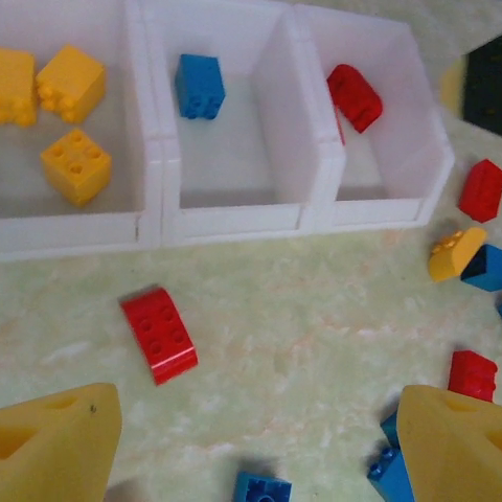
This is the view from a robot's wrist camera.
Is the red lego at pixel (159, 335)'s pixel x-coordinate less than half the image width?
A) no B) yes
B

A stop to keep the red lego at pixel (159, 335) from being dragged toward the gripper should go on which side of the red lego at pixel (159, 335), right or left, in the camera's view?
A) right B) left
A

